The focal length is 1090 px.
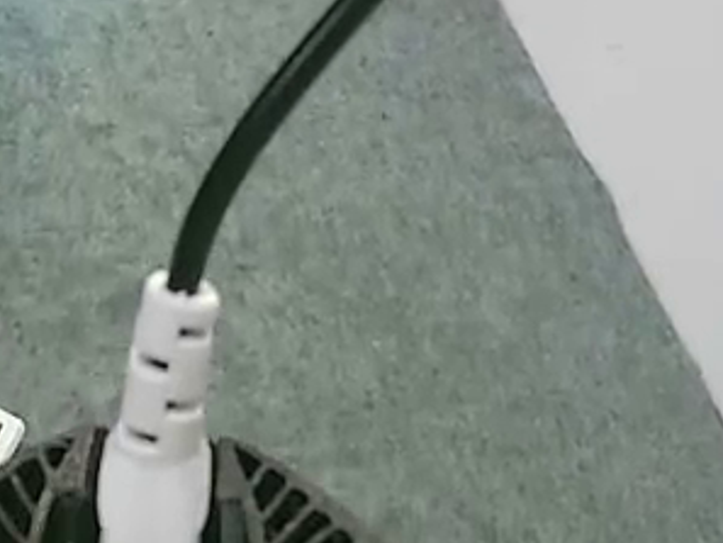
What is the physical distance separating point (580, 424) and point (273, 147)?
0.198m

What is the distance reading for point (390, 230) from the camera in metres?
0.544

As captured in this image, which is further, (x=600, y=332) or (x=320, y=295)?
(x=600, y=332)

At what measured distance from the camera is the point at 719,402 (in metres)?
0.596

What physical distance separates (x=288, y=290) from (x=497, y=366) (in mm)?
111

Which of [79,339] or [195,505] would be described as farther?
[79,339]

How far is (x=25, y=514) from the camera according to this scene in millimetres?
105

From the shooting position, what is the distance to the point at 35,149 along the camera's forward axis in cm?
46.3

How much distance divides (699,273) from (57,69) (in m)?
0.345

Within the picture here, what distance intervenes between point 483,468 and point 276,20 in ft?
0.836

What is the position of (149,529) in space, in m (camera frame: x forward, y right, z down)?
(0.115, -0.022, 0.027)

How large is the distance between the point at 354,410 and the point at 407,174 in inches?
5.70

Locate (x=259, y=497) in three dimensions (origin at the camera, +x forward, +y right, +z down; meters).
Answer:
(0.119, -0.011, 0.025)

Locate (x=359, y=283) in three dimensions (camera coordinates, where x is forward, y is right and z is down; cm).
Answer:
(51.7, -0.1, 0.6)

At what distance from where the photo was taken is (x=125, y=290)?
451 mm

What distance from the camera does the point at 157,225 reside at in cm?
47.5

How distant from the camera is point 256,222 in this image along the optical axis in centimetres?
50.3

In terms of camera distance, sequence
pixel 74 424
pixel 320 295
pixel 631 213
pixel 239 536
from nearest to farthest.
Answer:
pixel 239 536 < pixel 74 424 < pixel 320 295 < pixel 631 213

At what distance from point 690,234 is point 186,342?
52.1cm

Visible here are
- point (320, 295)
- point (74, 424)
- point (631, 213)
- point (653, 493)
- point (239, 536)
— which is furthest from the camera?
point (631, 213)

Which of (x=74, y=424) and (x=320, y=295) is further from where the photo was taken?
(x=320, y=295)

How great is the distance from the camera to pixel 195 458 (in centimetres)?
11.6

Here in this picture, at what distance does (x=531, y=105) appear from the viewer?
647 mm
